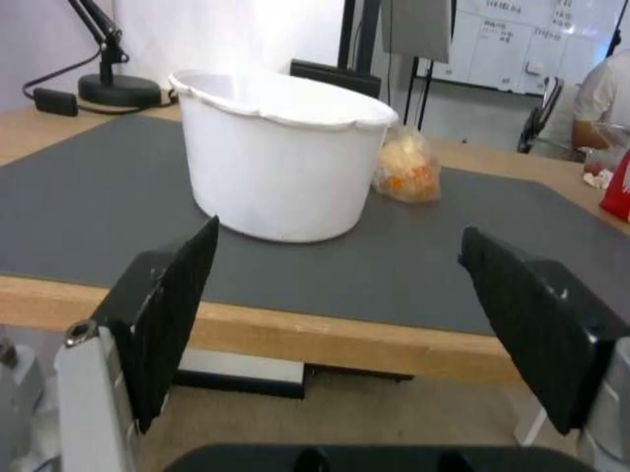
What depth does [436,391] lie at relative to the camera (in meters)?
1.38

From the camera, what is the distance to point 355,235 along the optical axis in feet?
1.16

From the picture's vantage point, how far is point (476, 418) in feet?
4.30

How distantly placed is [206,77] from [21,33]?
0.66 meters

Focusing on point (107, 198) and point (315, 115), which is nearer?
point (107, 198)

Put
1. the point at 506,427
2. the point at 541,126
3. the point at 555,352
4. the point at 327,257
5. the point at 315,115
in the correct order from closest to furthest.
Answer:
the point at 555,352
the point at 327,257
the point at 315,115
the point at 506,427
the point at 541,126

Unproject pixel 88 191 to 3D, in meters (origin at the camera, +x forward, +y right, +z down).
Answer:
(0.330, -0.238, -0.037)

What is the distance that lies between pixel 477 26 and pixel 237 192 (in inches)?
117.29

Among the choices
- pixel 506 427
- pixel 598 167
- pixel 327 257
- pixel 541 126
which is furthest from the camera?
pixel 541 126

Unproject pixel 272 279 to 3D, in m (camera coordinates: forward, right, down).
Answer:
(0.273, -0.036, 0.027)

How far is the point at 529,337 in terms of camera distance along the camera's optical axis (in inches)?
3.69

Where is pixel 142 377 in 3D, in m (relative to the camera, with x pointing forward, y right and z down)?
(0.078, -0.043, 0.026)

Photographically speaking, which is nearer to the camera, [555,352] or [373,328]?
[555,352]

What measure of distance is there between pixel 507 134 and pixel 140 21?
3.25 m

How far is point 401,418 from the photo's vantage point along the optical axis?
4.102ft

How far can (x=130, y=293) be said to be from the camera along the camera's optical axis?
8.3 centimetres

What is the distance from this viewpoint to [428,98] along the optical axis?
289.6 cm

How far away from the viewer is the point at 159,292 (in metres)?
0.09

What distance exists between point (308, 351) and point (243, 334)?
53 millimetres

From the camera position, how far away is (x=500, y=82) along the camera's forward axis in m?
2.71

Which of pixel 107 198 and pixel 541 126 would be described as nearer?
pixel 107 198

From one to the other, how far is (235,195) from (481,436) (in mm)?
1353

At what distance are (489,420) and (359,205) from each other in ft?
4.37
